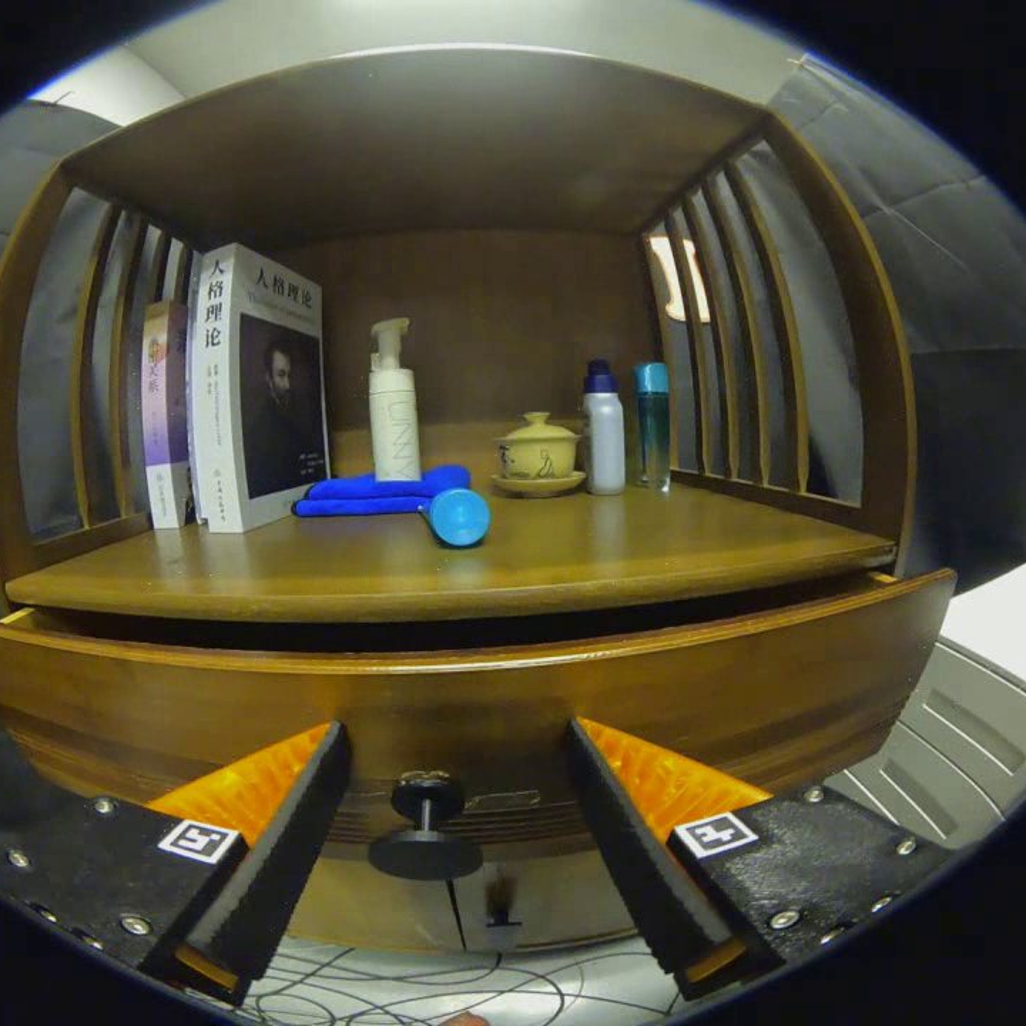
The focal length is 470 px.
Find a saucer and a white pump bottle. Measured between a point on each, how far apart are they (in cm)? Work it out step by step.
Saucer: at (529, 486), depth ≈ 39.3 cm
White pump bottle: at (389, 379), depth ≈ 39.5 cm
Difference across the image ≈ 16.5 cm
Depth difference = 39.5 - 39.3 = 0.2 cm
Total distance = √(difference across the image² + depth difference²) = √(16.5² + 0.2²) = 16.5 cm
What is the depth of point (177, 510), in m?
0.357
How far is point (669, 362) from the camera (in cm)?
44.9
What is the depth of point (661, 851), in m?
0.063
